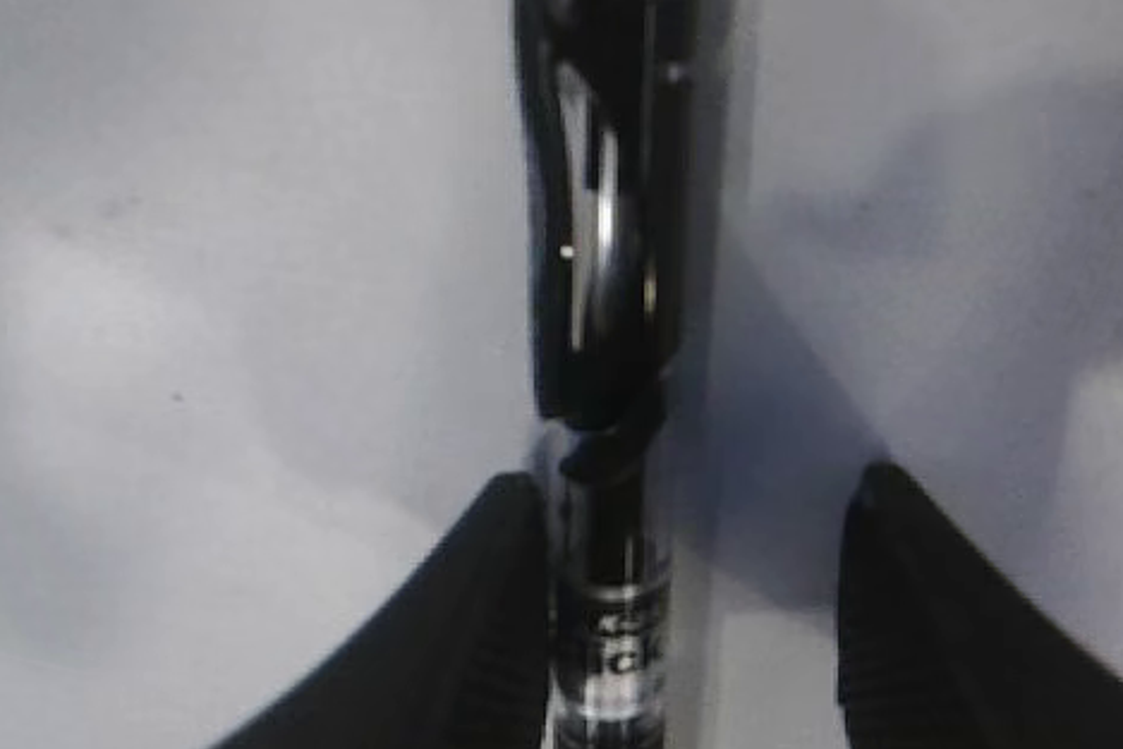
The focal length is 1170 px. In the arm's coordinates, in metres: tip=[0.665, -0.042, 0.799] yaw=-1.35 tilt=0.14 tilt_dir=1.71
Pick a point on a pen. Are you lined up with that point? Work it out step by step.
Pen: at (611, 331)
Spot straight below the gripper: (689, 505)
Offset right in the image: about -0.007 m
Offset up in the image: about 0.025 m
Image right, in the arm's axes = (cos(yaw), sin(yaw)) = (cos(-1.35), sin(-1.35)) = (0.219, -0.976)
Image up, in the arm's axes = (-sin(yaw), cos(yaw)) = (0.976, 0.219)
Move = offset right * image right + offset up * image up = -0.007 * (0.219, -0.976) + 0.025 * (0.976, 0.219) = (0.023, 0.012) m
New position = tip + move = (0.665, -0.042) + (0.023, 0.012) = (0.688, -0.030) m
Distance to move = sqrt(0.023^2 + 0.012^2) = 0.026 m
Lined up (within 0.02 m)? 0.026 >= 0.02, so no
